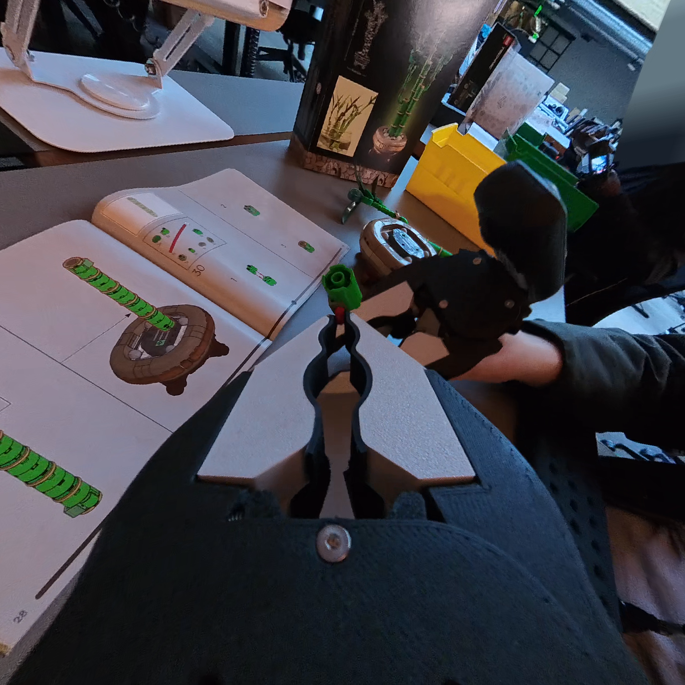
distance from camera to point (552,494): 26.0cm
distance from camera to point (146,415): 17.8cm
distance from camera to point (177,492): 6.2cm
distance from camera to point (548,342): 27.3cm
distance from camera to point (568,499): 26.6cm
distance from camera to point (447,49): 38.2cm
